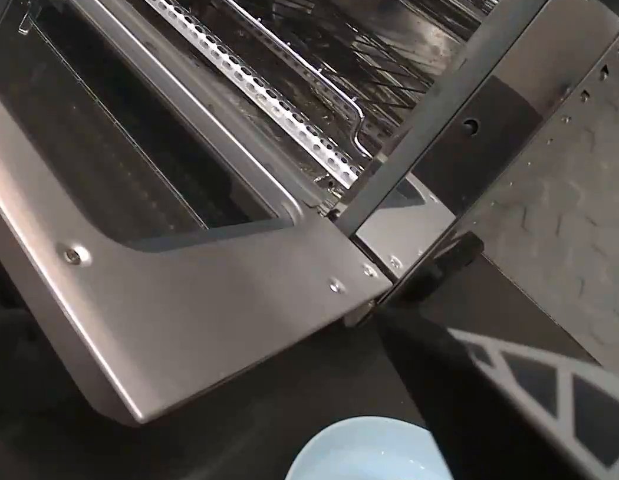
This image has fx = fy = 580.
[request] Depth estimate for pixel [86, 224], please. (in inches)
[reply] 7
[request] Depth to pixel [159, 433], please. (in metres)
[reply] 0.22
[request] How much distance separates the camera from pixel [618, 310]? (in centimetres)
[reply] 59
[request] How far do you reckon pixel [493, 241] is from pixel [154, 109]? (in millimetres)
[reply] 419
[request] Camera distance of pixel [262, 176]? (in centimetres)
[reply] 30
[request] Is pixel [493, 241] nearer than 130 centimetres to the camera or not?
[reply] Yep.
